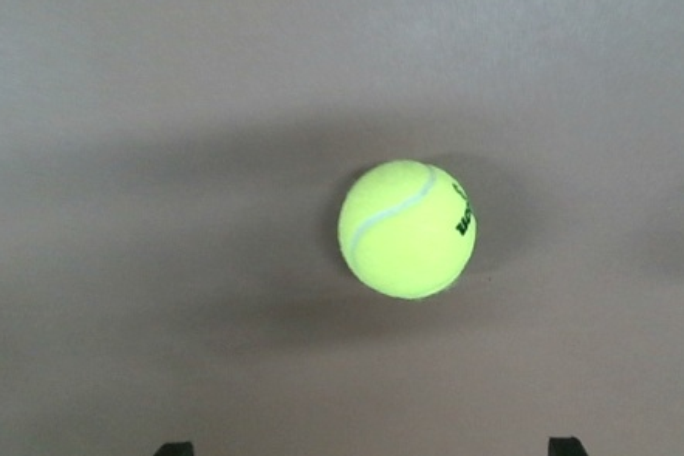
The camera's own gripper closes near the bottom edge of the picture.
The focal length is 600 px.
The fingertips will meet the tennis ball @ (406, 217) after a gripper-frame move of 9 mm right, 56 mm up and 103 mm forward.
